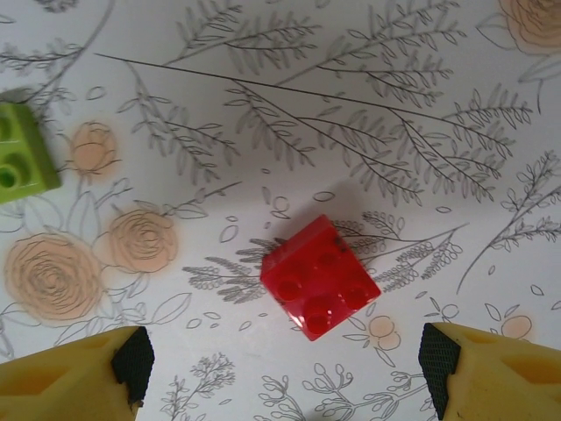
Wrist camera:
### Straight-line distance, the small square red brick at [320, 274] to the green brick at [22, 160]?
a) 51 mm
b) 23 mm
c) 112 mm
c

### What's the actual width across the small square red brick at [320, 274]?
32 mm

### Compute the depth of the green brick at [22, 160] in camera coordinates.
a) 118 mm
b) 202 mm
a

